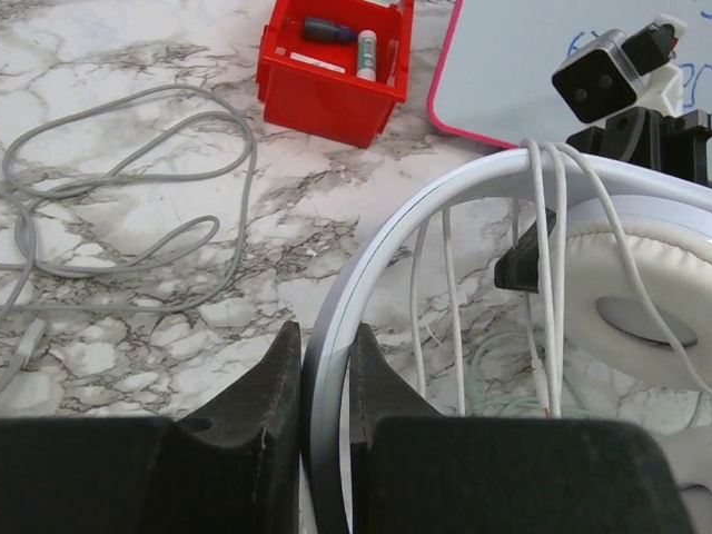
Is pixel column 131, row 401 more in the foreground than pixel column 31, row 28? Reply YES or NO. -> YES.
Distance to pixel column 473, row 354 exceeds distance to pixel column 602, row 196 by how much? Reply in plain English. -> 24.7 centimeters farther.
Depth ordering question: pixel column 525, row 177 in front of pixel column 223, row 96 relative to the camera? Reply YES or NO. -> YES.
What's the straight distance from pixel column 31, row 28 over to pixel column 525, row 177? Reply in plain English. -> Roughly 46.5 centimeters in a straight line.
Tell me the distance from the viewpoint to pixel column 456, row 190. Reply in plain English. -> It's 14.4 centimeters away.
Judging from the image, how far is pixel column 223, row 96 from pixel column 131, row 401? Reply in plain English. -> Approximately 27.8 centimeters.
